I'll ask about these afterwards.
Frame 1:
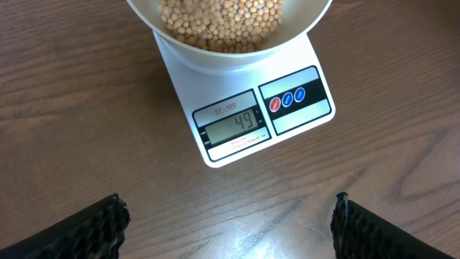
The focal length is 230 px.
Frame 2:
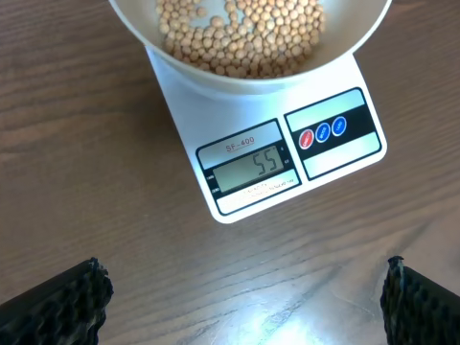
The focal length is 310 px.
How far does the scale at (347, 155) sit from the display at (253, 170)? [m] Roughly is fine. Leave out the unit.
0.08
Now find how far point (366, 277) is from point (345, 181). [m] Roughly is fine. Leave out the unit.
0.08
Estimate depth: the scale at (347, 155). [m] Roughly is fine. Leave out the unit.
0.25
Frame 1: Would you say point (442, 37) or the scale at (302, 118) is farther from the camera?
point (442, 37)
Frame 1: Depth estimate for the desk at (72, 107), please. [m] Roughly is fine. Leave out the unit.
0.25
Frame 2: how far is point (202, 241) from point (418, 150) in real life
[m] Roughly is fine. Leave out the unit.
0.20
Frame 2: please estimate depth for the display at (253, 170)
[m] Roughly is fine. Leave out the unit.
0.24
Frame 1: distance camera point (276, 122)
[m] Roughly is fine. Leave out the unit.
0.25
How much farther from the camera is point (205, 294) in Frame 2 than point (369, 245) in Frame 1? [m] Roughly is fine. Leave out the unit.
0.17
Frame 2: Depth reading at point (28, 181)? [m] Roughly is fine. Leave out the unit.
0.26
